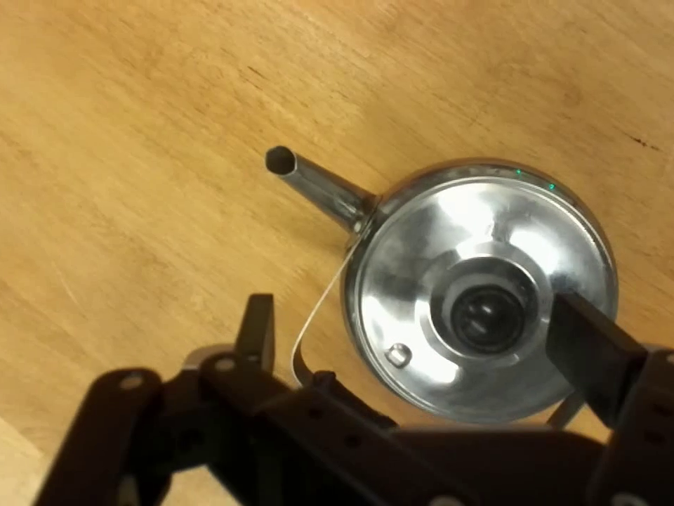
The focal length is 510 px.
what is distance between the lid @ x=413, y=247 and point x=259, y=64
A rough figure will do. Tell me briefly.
I'd say 15 cm.
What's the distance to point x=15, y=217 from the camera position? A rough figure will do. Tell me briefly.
It's about 31 cm away.
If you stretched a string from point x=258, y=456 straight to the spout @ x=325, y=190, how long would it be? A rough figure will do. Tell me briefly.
I'd say 14 cm.
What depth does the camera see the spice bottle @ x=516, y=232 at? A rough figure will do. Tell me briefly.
I can't answer that: there isn't a spice bottle in the photo.
